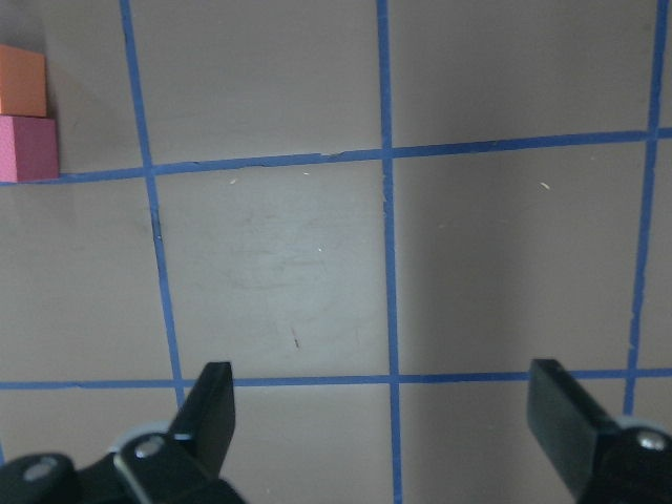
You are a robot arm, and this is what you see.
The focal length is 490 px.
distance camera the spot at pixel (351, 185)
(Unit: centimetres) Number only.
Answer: 48.1
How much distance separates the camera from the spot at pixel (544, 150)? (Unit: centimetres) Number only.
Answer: 45.7
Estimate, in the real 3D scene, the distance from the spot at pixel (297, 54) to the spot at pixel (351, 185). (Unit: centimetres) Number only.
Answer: 13.1
